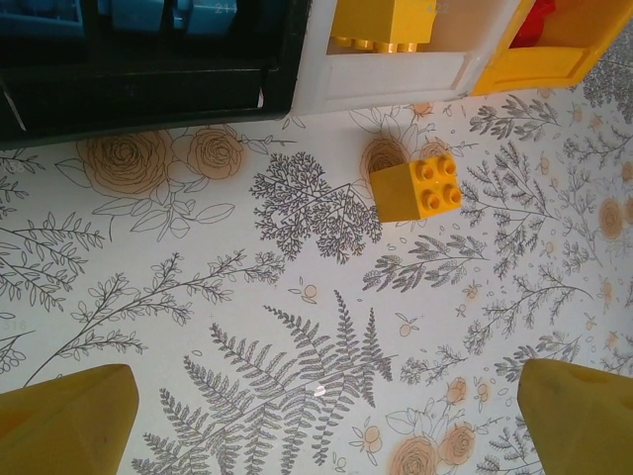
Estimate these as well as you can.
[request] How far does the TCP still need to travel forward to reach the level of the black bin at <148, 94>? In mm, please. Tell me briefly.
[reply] 78 millimeters in the pointing direction.
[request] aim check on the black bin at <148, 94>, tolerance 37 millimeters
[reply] No.
